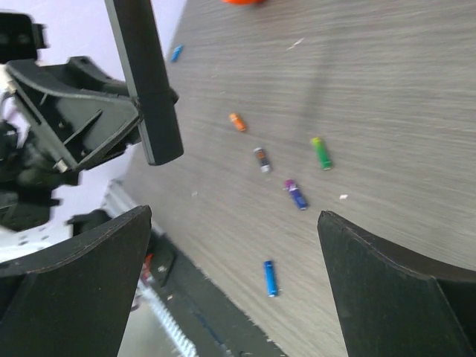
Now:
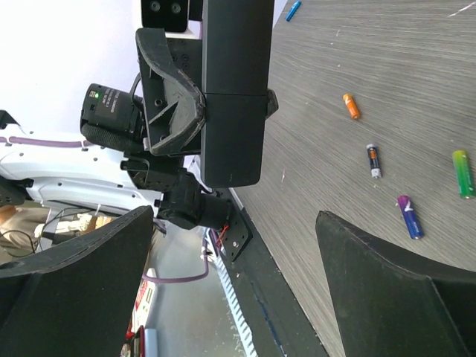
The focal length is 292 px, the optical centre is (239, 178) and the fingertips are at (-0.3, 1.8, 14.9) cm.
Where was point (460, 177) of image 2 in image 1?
[320, 156]
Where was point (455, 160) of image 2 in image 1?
[314, 145]
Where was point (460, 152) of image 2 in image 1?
[316, 139]
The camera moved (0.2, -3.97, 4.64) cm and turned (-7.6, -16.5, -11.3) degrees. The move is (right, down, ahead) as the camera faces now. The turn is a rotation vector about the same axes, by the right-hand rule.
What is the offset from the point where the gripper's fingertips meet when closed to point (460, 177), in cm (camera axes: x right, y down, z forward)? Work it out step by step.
Same point in image 1: (320, 156)
Lens distortion: small
Corrected for the turn = (320, 156) rotated by (7.6, 16.5, 11.3) degrees = (431, 139)
Disparity in y = 139 − 177 = -38 px
Pixels from centre = 139 − 178 = -39 px
Depth = (focal length × move down − pixels from centre × move ahead) ÷ disparity = (292 × (-3.97) − (-39) × 4.64) ÷ (-38) = (-1159.24 − (-180.96)) ÷ (-38) = -978.28 ÷ (-38) = 25.7 cm
Right of the camera ≈ 19.7 cm
Down from the camera ≈ -0.1 cm
Offset = (right, down, depth) − fingertips = (19.7, -0.1, 25.7) − (-0.3, 1.8, 14.9) = (20.0, -1.9, 10.8) cm
Would closing now pinch that exact spot? no
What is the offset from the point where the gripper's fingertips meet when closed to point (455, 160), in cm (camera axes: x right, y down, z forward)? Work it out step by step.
Same point in image 1: (314, 145)
Lens distortion: small
Corrected for the turn = (314, 145) rotated by (7.6, 16.5, 11.3) degrees = (427, 125)
Disparity in y = 125 − 160 = -35 px
Pixels from centre = 125 − 178 = -53 px
Depth = (focal length × move down − pixels from centre × move ahead) ÷ disparity = (292 × (-3.97) − (-53) × 4.64) ÷ (-35) = (-1159.24 − (-245.92)) ÷ (-35) = -913.32 ÷ (-35) = 26.1 cm
Right of the camera ≈ 19.6 cm
Down from the camera ≈ -1.6 cm
Offset = (right, down, depth) − fingertips = (19.6, -1.6, 26.1) − (-0.3, 1.8, 14.9) = (19.9, -3.4, 11.2) cm
Would closing now pinch that exact spot? no
